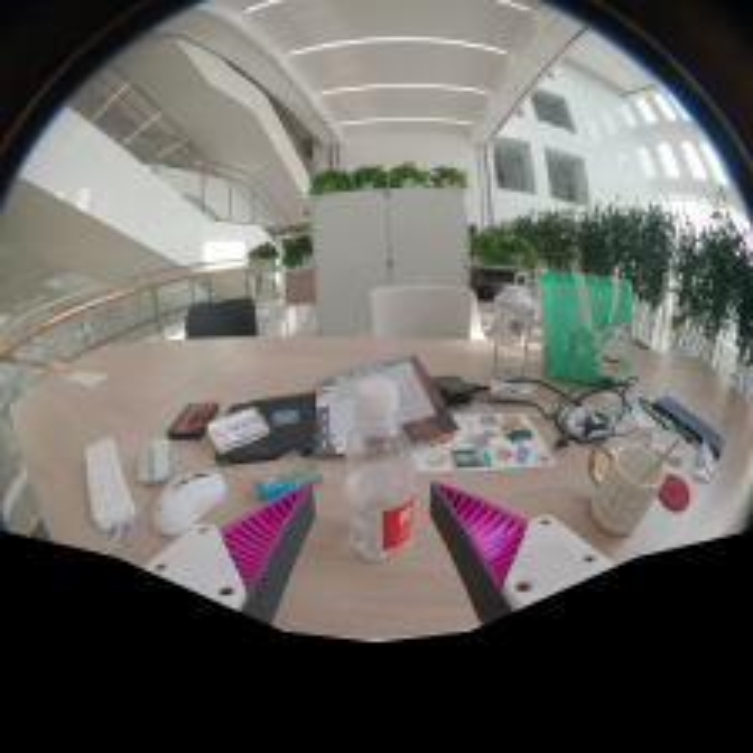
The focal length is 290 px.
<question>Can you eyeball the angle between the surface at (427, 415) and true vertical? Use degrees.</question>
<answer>74°.</answer>
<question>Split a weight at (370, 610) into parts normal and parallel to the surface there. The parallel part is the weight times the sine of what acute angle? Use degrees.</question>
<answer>0°.</answer>
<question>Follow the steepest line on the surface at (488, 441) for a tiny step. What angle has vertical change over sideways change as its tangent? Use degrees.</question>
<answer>1°.</answer>
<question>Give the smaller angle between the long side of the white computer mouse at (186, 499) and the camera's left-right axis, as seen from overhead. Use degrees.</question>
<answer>68°.</answer>
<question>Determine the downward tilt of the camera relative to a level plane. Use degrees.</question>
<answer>23°.</answer>
